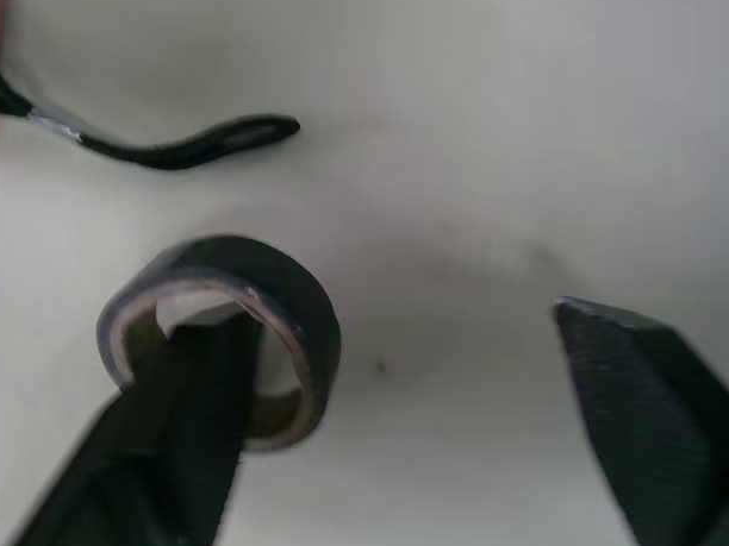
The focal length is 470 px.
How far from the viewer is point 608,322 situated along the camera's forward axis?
0.259ft

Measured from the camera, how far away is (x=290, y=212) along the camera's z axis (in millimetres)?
105

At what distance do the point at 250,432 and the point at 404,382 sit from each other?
0.033 m

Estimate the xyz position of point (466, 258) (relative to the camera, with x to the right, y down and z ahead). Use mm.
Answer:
(24, -3, 110)

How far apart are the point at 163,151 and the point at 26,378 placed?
0.177ft

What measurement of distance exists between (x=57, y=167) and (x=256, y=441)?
0.237 feet

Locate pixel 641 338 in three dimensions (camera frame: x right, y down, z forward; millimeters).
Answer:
(43, 10, 72)

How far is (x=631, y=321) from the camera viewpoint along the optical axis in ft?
0.255

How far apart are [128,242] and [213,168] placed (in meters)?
0.024

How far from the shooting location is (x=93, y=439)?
0.063 m

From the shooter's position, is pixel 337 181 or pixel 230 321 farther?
pixel 337 181

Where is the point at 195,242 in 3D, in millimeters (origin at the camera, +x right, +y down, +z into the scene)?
(-31, -6, 86)

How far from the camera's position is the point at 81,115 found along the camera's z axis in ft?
0.331

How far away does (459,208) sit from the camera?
0.365ft

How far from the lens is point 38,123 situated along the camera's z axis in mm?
100

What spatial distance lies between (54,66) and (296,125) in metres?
0.053

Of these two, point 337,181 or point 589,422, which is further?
point 337,181

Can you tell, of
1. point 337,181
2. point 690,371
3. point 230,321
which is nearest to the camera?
point 690,371

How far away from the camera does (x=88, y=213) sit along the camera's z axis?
100 mm

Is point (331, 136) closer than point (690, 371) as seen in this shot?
No

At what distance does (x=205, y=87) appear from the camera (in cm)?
10.4

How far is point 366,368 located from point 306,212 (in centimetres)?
3.7

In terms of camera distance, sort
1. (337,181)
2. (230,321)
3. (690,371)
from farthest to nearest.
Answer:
1. (337,181)
2. (230,321)
3. (690,371)
